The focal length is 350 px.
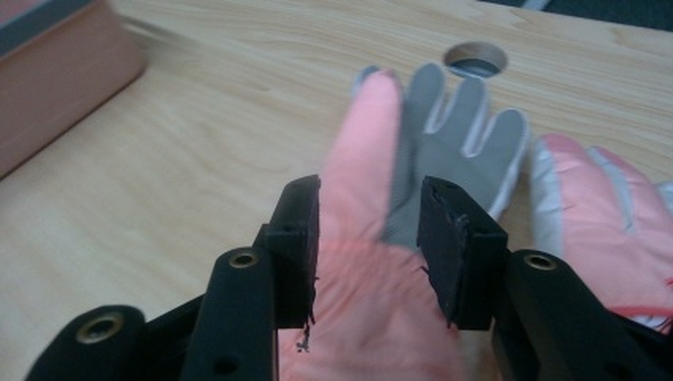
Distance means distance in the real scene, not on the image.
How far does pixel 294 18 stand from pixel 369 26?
8.3 centimetres

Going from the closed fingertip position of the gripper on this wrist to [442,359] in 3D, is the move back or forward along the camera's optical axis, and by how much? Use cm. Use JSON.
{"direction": "forward", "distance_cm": 4.6}

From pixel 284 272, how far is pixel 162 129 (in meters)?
0.260

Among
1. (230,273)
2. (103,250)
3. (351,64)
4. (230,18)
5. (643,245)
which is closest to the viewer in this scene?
(230,273)

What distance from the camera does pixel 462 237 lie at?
75mm

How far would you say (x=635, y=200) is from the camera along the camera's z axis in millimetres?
148

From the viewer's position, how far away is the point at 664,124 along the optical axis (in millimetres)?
217

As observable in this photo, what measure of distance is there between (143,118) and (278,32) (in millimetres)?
153

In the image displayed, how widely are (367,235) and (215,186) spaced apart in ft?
0.402

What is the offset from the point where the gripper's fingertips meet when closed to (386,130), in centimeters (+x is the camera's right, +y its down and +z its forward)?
(2.1, -4.3, 8.7)

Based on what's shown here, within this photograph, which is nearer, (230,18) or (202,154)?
(202,154)

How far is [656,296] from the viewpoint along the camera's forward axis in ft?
0.397

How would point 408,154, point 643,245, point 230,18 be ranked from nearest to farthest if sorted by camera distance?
point 643,245
point 408,154
point 230,18

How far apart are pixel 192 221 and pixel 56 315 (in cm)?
9.4

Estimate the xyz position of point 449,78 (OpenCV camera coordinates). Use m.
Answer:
(0.090, -0.088, 0.269)

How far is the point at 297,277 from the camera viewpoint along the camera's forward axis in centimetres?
7.7

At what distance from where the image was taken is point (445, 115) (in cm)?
21.7

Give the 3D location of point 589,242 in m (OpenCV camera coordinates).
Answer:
(0.100, 0.020, 0.134)

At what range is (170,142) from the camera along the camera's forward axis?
27.8cm

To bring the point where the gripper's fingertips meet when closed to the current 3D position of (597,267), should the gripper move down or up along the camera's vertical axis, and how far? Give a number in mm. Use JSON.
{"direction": "down", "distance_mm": 20}

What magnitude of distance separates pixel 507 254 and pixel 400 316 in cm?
10.6

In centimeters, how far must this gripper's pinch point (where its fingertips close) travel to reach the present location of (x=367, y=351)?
8.4

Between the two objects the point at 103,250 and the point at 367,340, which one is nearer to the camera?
the point at 367,340

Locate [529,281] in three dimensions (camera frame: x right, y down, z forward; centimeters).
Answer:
(3.6, 1.7, 6.3)

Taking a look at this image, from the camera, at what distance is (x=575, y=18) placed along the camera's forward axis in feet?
0.950

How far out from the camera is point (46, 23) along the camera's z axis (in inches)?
10.15

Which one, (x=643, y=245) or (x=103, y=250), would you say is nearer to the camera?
(x=643, y=245)
